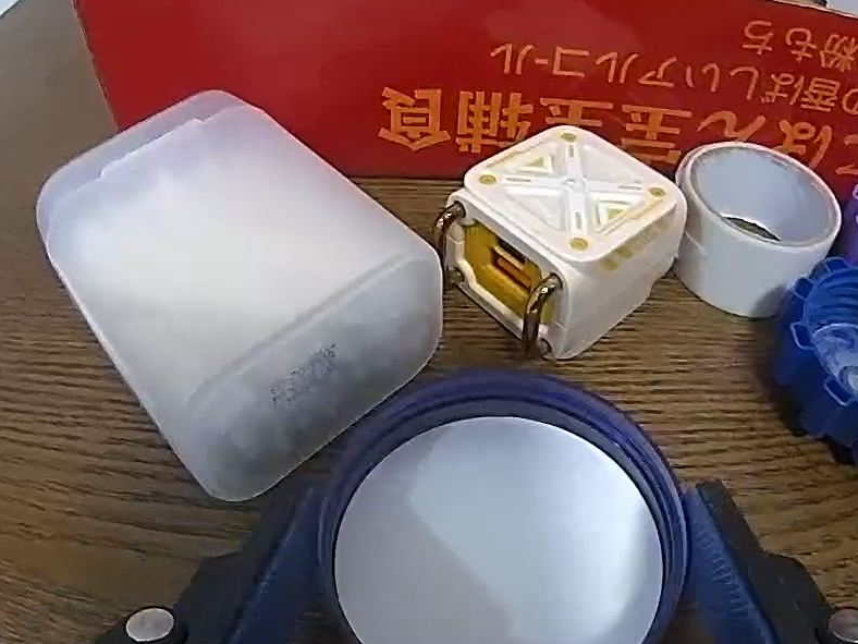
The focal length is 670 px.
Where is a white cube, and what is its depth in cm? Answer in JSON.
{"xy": [565, 231], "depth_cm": 13.7}
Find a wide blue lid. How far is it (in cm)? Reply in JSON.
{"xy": [498, 574], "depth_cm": 11.5}
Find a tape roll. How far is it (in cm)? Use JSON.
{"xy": [755, 256], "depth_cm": 15.3}
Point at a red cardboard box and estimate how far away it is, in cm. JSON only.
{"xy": [614, 84], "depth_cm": 16.5}
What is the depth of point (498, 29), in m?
0.15
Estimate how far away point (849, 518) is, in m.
0.13
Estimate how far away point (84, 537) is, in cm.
11.8
